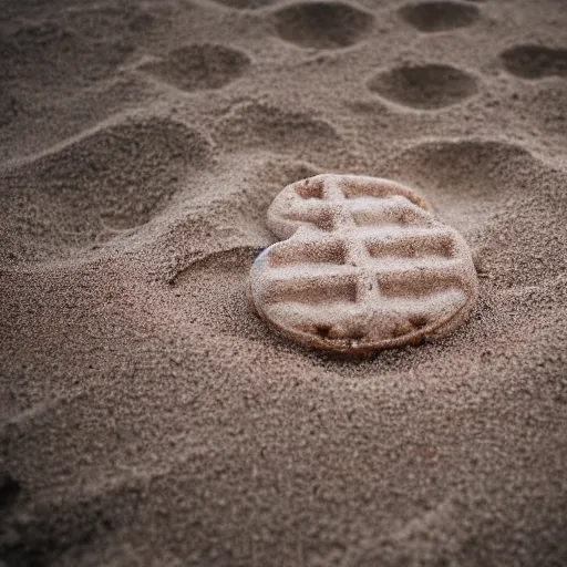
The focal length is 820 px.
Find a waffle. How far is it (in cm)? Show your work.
Location: (360, 266)
Opposite edges: (263, 253), (475, 284)
Apparent span = √((475 - 263)² + (284 - 253)²) = 214 px
Physical span ≈ 10.0 cm
Depth = focal length · physical span / apparent span = 820 · 10.0 / 214 = 38.3 cm
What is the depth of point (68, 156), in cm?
44.9
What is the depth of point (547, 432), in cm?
33.0
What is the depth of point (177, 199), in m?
0.430
